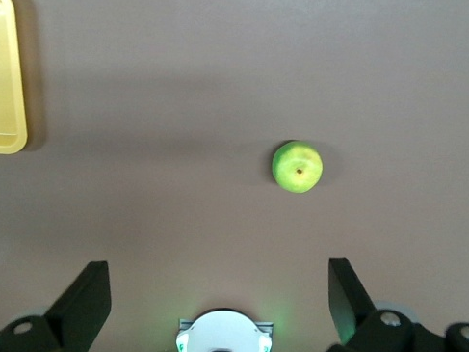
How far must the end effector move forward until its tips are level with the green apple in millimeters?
Around 410 mm
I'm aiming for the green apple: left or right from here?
Right
